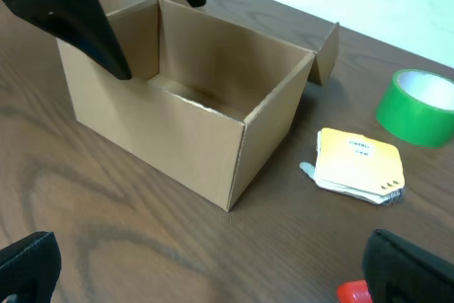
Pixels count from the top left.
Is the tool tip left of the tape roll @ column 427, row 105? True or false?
True
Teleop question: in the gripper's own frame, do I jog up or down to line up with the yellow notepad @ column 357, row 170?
Move the gripper down.
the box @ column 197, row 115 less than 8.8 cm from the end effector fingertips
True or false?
False
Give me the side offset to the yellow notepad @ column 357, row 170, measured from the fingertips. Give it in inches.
Just about 5.5 in right.
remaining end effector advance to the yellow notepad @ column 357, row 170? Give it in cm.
Roughly 19.0 cm ahead of the tips.
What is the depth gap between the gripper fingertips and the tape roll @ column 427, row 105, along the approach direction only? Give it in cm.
Looks like 25.0 cm.
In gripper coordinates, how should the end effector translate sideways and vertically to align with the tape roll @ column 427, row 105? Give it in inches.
Move 9.0 in right and 1.4 in down.
